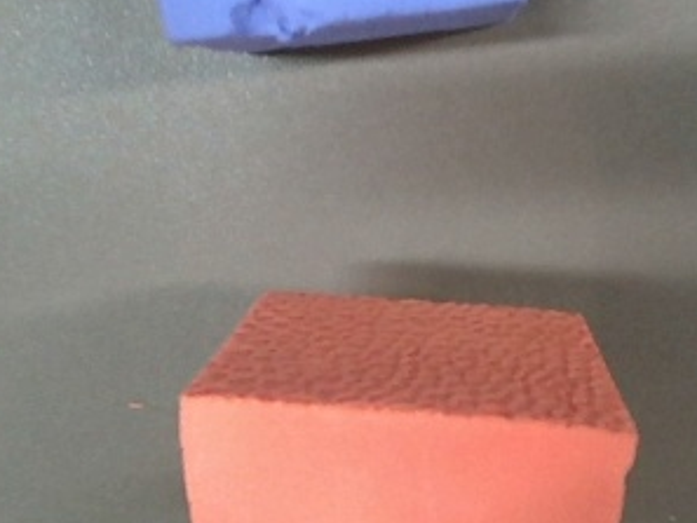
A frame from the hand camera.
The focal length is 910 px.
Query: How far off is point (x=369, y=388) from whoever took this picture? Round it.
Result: 13 cm
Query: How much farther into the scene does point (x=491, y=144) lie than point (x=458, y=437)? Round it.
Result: 9 cm
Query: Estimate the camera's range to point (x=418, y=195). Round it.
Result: 21 cm
